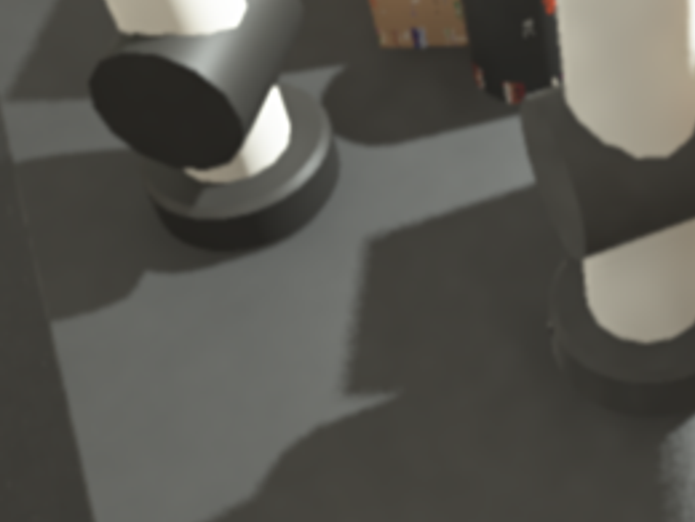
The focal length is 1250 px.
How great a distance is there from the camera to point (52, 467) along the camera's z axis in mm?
1653

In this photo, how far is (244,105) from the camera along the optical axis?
61.7 centimetres

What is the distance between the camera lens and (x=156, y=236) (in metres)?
0.715

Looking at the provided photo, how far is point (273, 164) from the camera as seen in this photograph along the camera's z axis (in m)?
0.683

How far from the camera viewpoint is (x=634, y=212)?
477 millimetres

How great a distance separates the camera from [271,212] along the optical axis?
0.673m

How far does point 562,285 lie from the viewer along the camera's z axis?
23.20 inches

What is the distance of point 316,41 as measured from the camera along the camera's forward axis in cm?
80.0

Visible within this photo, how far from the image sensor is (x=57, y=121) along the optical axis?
79.8cm
